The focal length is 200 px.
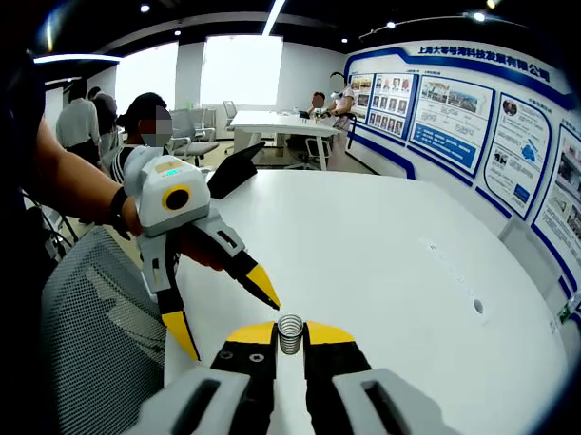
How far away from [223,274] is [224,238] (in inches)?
5.66

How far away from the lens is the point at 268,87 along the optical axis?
3.812 meters

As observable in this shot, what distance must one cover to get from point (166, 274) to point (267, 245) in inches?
9.75

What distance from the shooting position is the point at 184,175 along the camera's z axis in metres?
0.153

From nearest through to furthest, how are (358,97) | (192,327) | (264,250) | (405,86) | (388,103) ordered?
1. (192,327)
2. (264,250)
3. (405,86)
4. (388,103)
5. (358,97)

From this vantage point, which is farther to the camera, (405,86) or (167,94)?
(167,94)

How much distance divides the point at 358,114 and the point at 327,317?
4.293 m

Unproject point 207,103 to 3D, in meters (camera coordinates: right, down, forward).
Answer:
(-1.846, -2.600, 3.703)

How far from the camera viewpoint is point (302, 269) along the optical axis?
1.126 ft

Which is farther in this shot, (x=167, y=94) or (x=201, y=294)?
(x=167, y=94)

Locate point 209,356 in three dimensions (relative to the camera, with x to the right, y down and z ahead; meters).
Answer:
(-0.103, 0.175, 0.193)

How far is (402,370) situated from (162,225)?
347 millimetres

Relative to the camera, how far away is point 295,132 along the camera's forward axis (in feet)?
6.582

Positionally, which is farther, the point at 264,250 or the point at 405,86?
the point at 405,86

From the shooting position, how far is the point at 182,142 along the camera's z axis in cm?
208.0

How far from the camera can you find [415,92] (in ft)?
6.668

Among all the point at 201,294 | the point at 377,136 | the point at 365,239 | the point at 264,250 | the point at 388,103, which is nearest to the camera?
the point at 201,294

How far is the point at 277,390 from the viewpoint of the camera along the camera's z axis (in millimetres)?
169

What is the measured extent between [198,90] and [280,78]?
6.101 ft

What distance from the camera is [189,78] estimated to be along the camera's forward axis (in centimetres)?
321.1

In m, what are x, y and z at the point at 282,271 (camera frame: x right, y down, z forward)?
(-0.013, 0.092, 0.336)

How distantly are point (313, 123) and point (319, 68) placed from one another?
2702mm

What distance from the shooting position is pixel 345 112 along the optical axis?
2.201 meters
